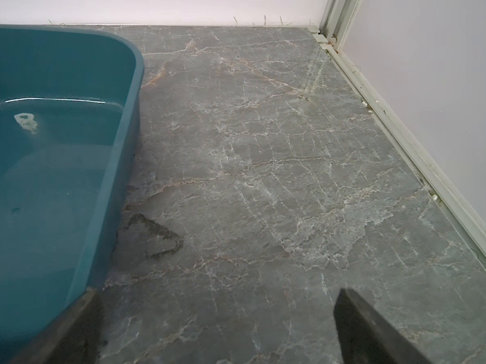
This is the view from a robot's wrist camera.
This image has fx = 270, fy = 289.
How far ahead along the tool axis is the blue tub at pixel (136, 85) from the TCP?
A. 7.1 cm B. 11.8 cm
B
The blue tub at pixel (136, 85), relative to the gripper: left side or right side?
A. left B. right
A
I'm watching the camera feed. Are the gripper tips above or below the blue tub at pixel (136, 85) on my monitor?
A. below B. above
A
